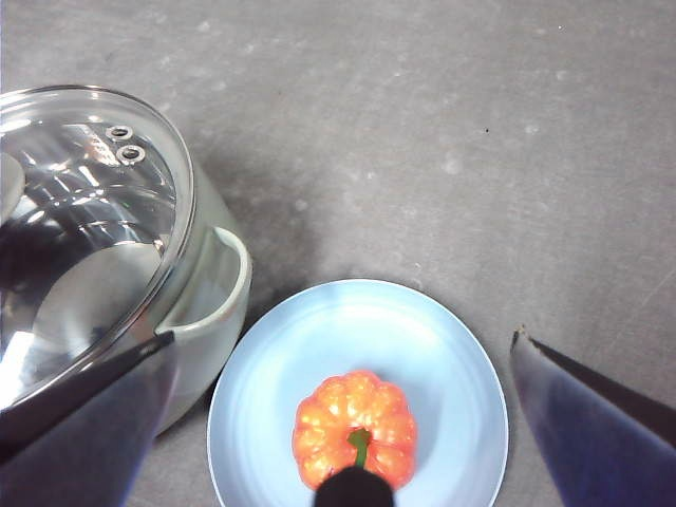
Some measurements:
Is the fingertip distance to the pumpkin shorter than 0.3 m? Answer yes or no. Yes
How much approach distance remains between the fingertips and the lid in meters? Roughly 0.255 m
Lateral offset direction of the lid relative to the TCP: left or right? Left
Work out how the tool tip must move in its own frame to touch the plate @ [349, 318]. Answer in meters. Right 0.003 m, down 0.111 m, forward 0.213 m
